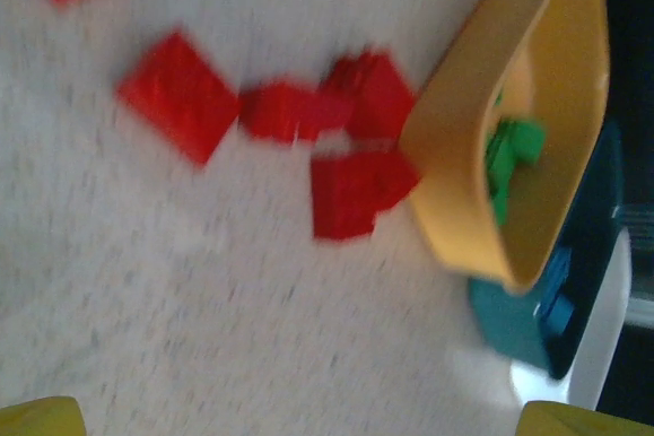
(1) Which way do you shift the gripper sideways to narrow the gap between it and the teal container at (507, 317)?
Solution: right
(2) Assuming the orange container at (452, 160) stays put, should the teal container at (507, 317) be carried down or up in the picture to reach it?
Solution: up
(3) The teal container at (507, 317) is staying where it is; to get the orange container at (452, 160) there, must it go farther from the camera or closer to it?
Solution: farther
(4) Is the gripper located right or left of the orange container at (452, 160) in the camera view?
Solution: left
